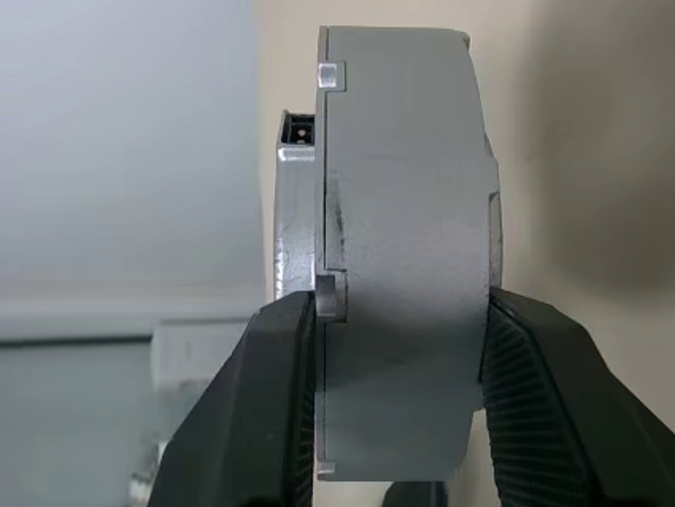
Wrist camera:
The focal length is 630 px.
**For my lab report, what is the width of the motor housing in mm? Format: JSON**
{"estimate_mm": 36}

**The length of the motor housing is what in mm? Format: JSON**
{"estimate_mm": 80}

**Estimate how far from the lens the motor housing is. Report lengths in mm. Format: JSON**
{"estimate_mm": 90}

